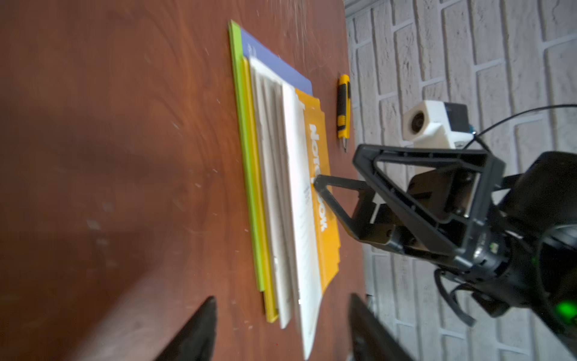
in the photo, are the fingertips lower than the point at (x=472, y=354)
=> no
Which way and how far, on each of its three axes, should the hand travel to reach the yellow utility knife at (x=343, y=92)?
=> right: 11.5 centimetres, up: 6.3 centimetres and forward: 36.0 centimetres
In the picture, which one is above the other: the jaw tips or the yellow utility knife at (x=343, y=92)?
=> the yellow utility knife at (x=343, y=92)
